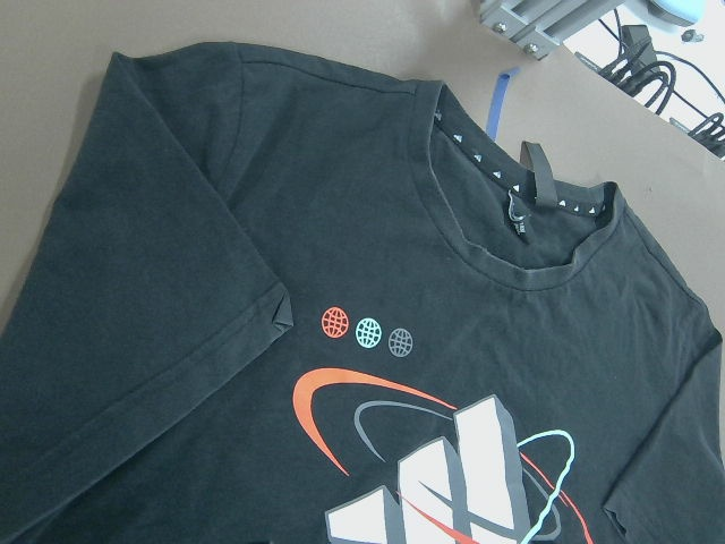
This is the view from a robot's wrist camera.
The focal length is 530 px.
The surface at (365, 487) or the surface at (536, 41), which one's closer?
The surface at (365, 487).

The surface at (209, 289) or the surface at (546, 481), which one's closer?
The surface at (209, 289).

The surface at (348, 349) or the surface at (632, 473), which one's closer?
The surface at (348, 349).

